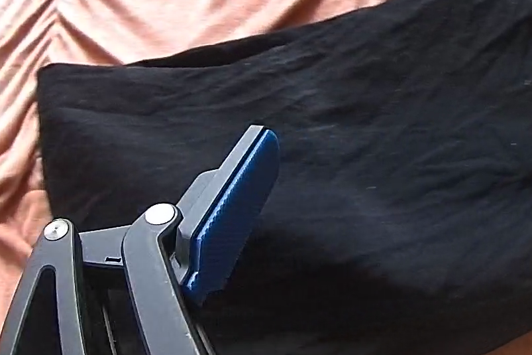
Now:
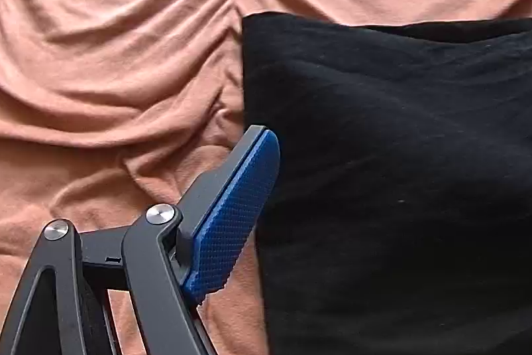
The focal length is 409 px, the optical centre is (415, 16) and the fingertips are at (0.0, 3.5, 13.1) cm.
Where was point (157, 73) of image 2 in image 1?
out of view
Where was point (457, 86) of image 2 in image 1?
[206, 112]
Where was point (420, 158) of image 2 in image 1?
[140, 191]
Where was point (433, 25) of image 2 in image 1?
[198, 50]
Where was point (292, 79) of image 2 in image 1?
[57, 126]
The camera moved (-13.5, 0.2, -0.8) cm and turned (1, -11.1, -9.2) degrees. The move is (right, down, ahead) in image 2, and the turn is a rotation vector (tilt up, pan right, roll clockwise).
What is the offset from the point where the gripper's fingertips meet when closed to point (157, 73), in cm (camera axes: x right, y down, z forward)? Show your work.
Same point in image 1: out of view, so can't triangulate
Estimated depth: about 27.9 cm
Right of the camera: about -20.7 cm
Down from the camera: about 4.5 cm
Offset = (right, down, depth) - fingertips = (-20.7, 4.5, 27.9) - (0.0, 3.5, 13.1) = (-20.7, 1.0, 14.8) cm
Would closing now pinch that exact spot? no
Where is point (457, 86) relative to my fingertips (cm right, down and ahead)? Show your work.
Same point in image 1: (206, 112)
Lens distortion: too large to triangulate
Estimated depth: about 29.9 cm
Right of the camera = (x - centre x) * depth / focal length = (457 - 415) * 29.9 / 409 = 3.1 cm
Down from the camera = (y - centre y) * depth / focal length = (86 - 16) * 29.9 / 409 = 5.1 cm
Offset = (right, down, depth) - fingertips = (3.1, 5.1, 29.9) - (0.0, 3.5, 13.1) = (3.1, 1.6, 16.8) cm
Would closing now pinch that exact spot? no
